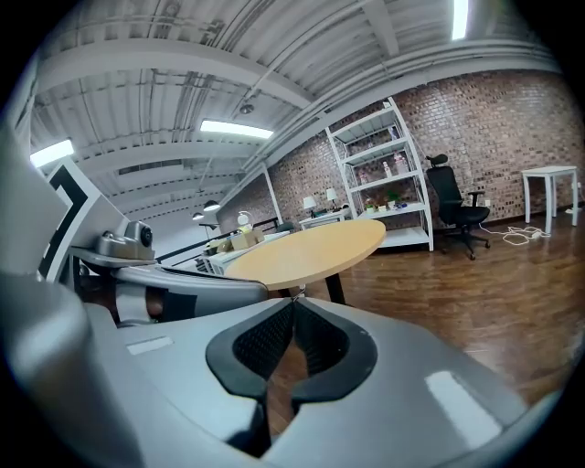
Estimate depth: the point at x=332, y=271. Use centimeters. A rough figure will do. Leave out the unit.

41

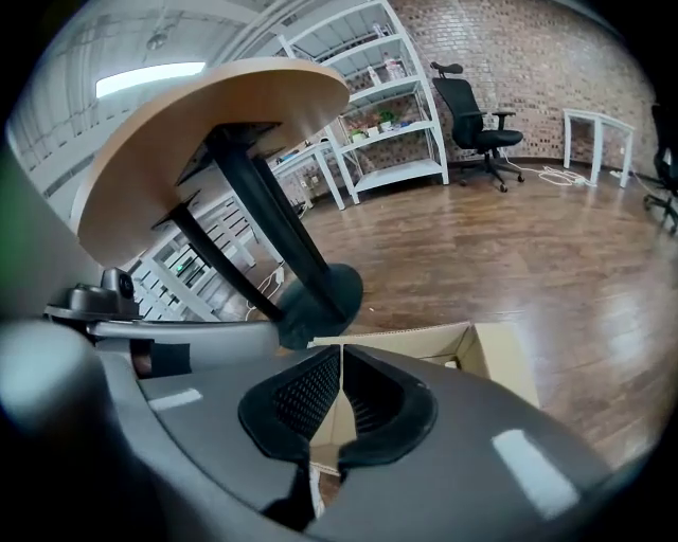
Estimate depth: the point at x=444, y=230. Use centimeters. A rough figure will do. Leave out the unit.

86

